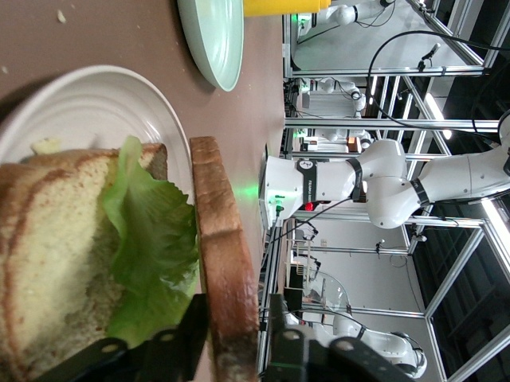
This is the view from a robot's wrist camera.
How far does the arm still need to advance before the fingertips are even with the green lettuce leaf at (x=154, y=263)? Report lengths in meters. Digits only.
0.017
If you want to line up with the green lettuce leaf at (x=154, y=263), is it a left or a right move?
left
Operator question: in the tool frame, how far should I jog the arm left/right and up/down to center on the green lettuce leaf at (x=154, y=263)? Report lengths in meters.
0.050 to the left and 0.021 up
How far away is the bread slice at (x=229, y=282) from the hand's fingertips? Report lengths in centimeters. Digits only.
6.1
